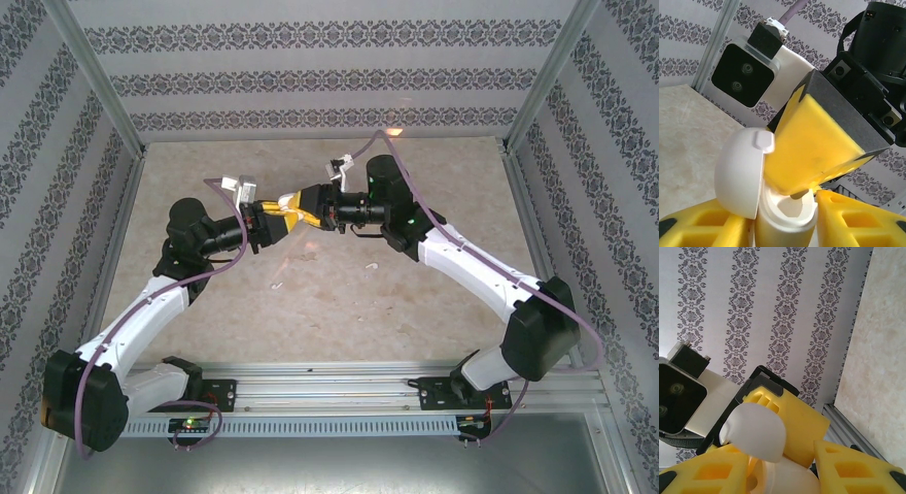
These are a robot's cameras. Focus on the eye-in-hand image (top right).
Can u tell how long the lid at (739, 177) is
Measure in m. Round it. 0.03 m
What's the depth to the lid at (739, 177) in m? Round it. 0.06 m
